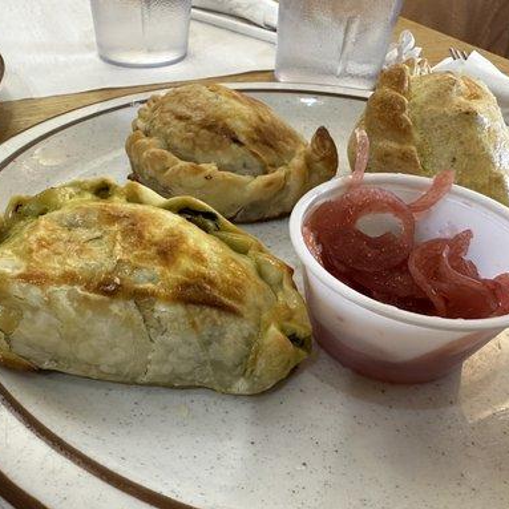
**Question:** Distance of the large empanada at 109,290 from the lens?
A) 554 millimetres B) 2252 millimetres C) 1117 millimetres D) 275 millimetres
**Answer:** D) 275 millimetres

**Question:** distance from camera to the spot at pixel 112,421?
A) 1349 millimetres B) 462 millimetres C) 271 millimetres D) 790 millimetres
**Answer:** C) 271 millimetres

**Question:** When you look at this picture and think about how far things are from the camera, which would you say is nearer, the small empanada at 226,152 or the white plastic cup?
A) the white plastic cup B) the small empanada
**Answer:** A) the white plastic cup

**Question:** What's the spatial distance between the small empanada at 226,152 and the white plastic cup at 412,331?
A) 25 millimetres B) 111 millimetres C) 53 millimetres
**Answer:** B) 111 millimetres

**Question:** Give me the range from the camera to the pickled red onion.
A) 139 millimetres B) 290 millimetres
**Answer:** B) 290 millimetres

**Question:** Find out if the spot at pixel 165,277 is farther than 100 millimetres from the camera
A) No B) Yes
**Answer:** B) Yes

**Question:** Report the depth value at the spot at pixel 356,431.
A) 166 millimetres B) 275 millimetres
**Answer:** B) 275 millimetres

